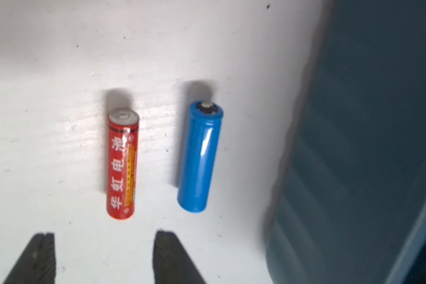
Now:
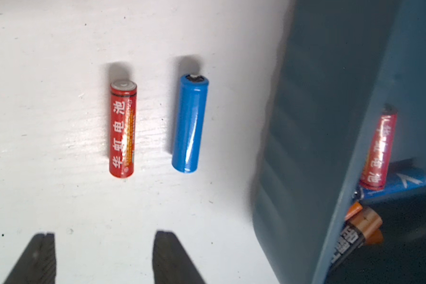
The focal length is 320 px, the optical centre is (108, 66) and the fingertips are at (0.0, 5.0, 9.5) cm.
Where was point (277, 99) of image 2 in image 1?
[300, 128]
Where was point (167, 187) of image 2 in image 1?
[170, 221]
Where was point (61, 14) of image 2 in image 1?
[48, 34]
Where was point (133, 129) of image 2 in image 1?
[134, 166]
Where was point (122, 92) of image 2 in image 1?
[122, 127]
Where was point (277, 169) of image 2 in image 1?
[299, 210]
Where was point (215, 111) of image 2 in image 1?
[227, 141]
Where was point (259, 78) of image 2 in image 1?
[281, 104]
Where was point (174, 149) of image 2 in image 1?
[180, 184]
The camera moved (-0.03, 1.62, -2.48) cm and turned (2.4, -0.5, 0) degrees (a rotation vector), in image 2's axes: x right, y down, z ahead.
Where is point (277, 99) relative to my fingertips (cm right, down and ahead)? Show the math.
Match in image 1: (300, 128)
Lens distortion: small
Without the rotation = (300, 128) rotated by (-2.4, 0.5, 0) degrees = (306, 142)
Disparity in y = 142 - 99 = 43 px
Pixels from centre = 142 - 66 = 76 px
Depth = (focal length * move down - pixels from centre * move ahead) / disparity = (320 * 1.62 - 76 * (-2.48)) / 43 = (518.4 - (-188.48)) / 43 = 706.88 / 43 = 16.4 cm
Right of the camera = (x - centre x) * depth / focal length = (277 - 108) * 16.4 / 320 = 8.7 cm
Down from the camera = (y - centre y) * depth / focal length = (99 - 66) * 16.4 / 320 = 1.7 cm
Offset = (right, down, depth) - fingertips = (8.7, 1.7, 16.4) - (0.0, 5.0, 9.5) = (8.7, -3.3, 6.9) cm
Between the fingers? no
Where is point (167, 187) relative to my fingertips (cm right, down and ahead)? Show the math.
Match in image 1: (170, 221)
Lens distortion: small
Without the rotation = (170, 221) rotated by (-2.4, 0.5, 0) degrees = (174, 238)
Disparity in y = 238 - 187 = 51 px
Pixels from centre = 238 - 66 = 172 px
Depth = (focal length * move down - pixels from centre * move ahead) / disparity = (320 * 1.62 - 172 * (-2.48)) / 51 = (518.4 - (-426.56)) / 51 = 944.96 / 51 = 18.5 cm
Right of the camera ~ 3.4 cm
Down from the camera ~ 6.5 cm
Offset = (right, down, depth) - fingertips = (3.4, 6.5, 18.5) - (0.0, 5.0, 9.5) = (3.4, 1.5, 9.0) cm
Between the fingers? no
